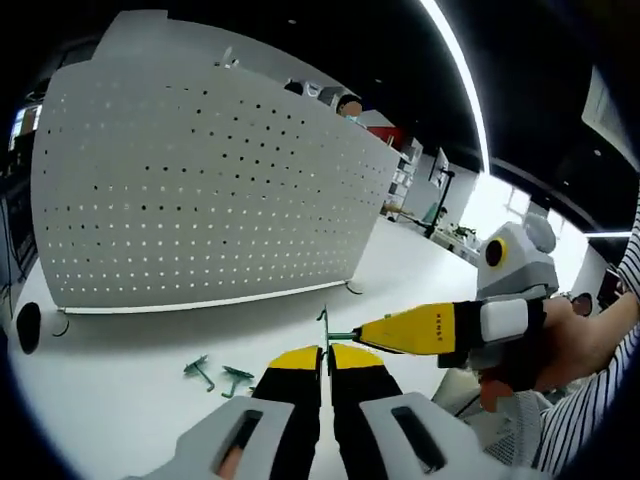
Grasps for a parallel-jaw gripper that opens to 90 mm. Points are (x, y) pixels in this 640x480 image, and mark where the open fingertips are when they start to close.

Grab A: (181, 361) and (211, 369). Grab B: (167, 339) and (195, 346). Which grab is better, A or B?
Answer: A

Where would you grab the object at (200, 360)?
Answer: [[185, 382], [208, 351]]

